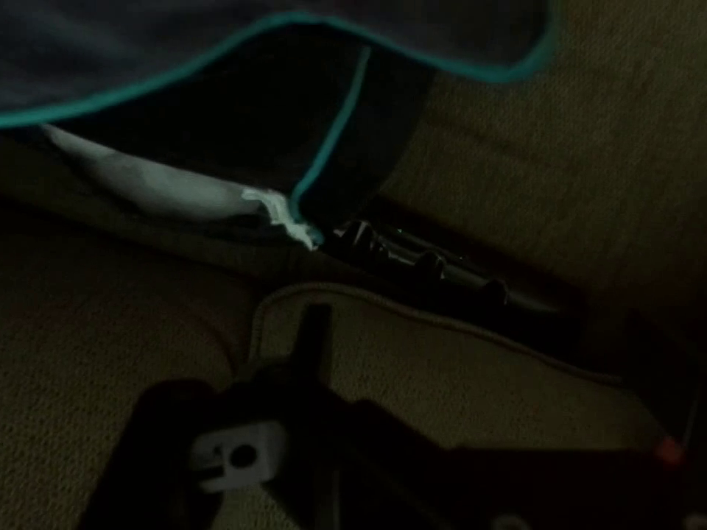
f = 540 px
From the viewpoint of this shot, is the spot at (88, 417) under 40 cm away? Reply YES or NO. YES.
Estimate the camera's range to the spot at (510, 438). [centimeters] The depth is 26.8 cm.
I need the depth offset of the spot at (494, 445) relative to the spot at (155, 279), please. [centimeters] Approximately -6.3 cm.
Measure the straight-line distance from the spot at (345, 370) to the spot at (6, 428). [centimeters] That's roughly 15.6 cm.
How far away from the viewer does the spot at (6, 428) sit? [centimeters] Estimated at 23.8 cm.
